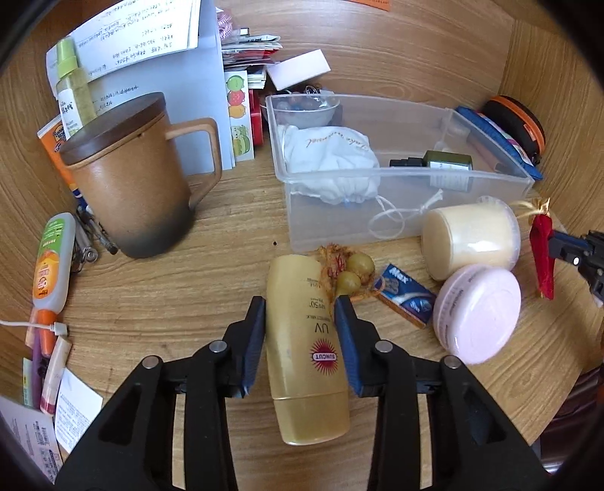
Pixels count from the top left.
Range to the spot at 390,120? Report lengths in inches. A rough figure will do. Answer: 10 in
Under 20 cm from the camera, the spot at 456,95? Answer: No
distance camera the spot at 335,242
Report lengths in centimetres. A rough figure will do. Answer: 17 cm
